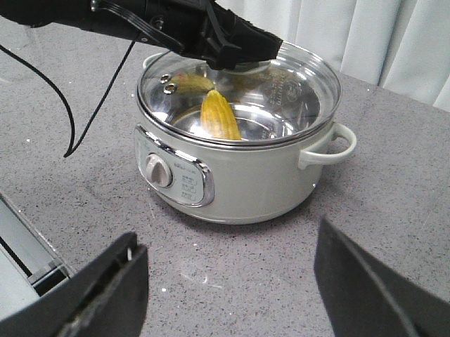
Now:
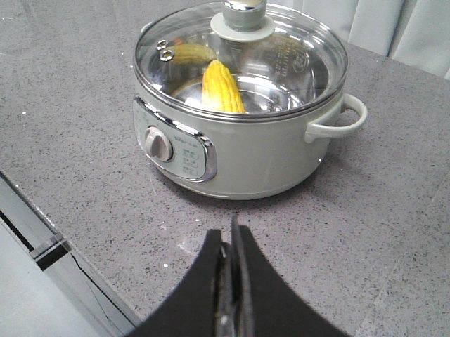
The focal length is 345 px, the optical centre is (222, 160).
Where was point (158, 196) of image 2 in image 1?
[157, 221]
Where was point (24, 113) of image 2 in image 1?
[28, 140]
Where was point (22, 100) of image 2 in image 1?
[27, 128]
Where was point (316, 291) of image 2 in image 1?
[311, 315]
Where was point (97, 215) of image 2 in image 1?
[97, 240]
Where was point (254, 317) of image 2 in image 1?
on the gripper
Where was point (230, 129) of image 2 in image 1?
[227, 156]
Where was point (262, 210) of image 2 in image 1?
[258, 234]
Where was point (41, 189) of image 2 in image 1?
[43, 214]
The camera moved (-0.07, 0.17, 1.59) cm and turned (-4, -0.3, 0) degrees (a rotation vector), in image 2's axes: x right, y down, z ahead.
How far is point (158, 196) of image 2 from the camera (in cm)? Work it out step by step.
Match in image 1: (157, 221)
Lens distortion: small
Corrected for the turn = (157, 221) rotated by (4, 0.3, 0) degrees = (159, 196)
Shift in x = 159 - 158 = 1 px, too small to triangulate
Depth ≈ 42.2 cm
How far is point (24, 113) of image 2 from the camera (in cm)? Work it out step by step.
Match in image 1: (28, 140)
Lens distortion: small
Corrected for the turn = (28, 140) rotated by (4, 0.3, 0) degrees = (29, 116)
Shift in x = 29 - 24 = 5 px, too small to triangulate
Depth ≈ 52.8 cm
